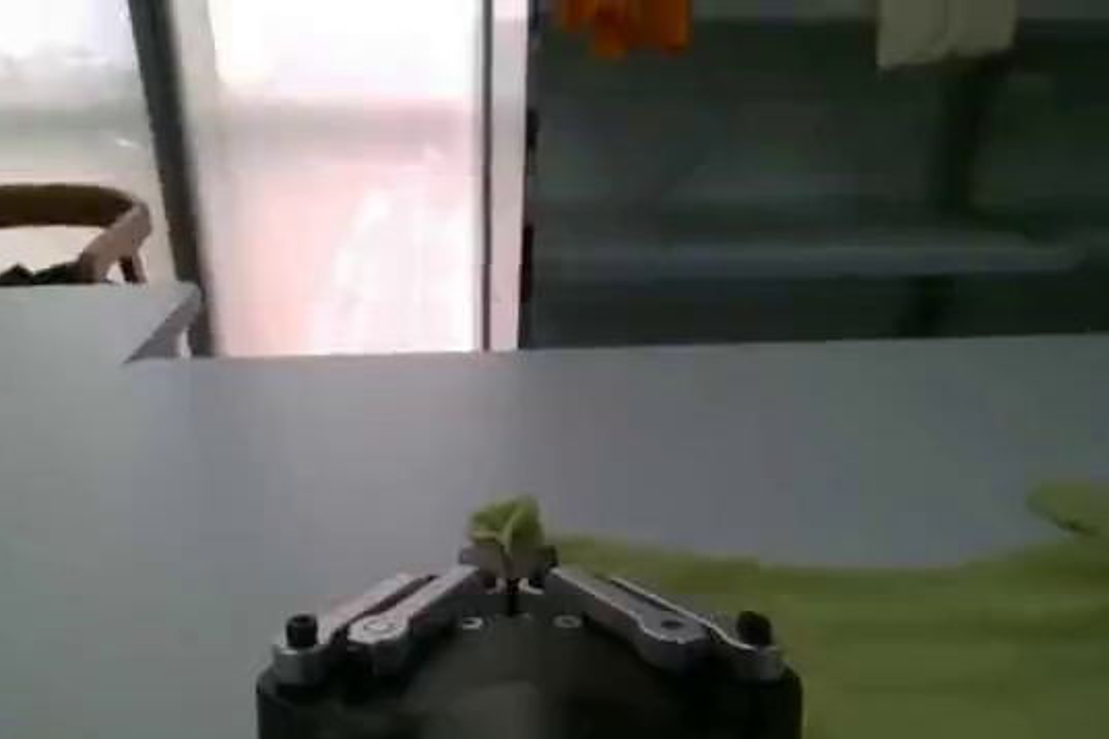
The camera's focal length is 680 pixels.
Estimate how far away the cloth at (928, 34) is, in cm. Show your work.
Actual size ≈ 19.2 cm
Edges: (878, 34), (1012, 34)
Size in the image = 1012 − 878 = 134 px
Depth = focal length × actual size ÷ size in the image = 680 × 19.2 ÷ 134 = 97.4 cm
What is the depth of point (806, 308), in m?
1.471
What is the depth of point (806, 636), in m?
0.248
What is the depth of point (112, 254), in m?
1.204
